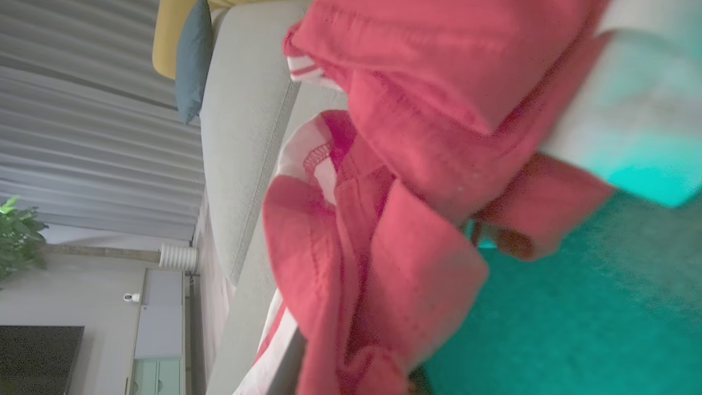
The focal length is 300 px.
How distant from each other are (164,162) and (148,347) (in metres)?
2.144

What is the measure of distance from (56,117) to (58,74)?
0.413 m

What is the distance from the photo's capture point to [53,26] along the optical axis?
267.5cm

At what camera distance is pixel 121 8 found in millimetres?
2826

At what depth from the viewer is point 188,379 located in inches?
82.56

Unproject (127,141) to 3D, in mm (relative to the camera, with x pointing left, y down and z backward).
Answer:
(2397, -599, -3276)

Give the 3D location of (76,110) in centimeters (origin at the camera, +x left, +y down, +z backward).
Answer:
(269.4, -86.2, -298.2)

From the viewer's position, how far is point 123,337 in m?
2.488

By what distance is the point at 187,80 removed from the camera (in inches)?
57.03

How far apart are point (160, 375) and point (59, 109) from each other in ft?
8.983

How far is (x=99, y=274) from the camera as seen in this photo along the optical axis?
2.940 m

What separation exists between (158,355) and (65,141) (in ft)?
8.069

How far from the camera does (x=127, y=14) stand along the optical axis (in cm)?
285.8

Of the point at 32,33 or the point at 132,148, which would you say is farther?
the point at 132,148

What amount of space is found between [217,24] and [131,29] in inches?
84.29

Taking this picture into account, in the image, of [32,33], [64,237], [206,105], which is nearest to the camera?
[206,105]

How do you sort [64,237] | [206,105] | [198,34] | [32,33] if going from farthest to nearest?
1. [64,237]
2. [32,33]
3. [198,34]
4. [206,105]

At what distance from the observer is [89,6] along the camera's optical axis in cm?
272.5

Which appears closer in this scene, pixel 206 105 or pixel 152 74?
pixel 206 105

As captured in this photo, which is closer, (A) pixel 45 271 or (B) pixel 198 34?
(B) pixel 198 34

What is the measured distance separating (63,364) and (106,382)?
0.327 metres

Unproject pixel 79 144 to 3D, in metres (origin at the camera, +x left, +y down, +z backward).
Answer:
(2.804, -0.550, -3.115)

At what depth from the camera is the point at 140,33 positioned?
2963 mm
